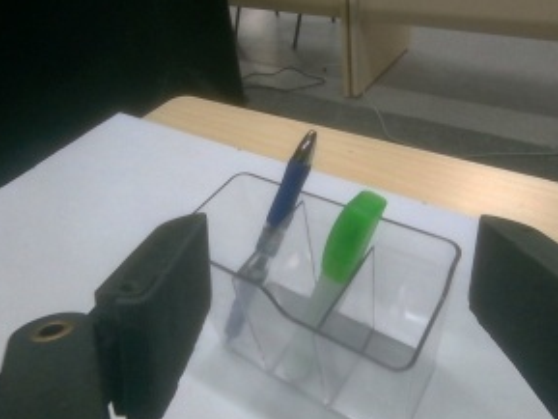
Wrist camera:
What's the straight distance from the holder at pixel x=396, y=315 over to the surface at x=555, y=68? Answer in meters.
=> 2.138 meters
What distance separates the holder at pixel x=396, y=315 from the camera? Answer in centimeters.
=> 22.9 centimeters
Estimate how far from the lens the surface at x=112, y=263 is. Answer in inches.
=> 13.7 inches
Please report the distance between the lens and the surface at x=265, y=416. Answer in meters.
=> 0.239 meters
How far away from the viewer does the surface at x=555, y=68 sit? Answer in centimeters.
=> 184.9 centimeters
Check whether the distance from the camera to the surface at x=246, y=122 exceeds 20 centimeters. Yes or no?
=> Yes
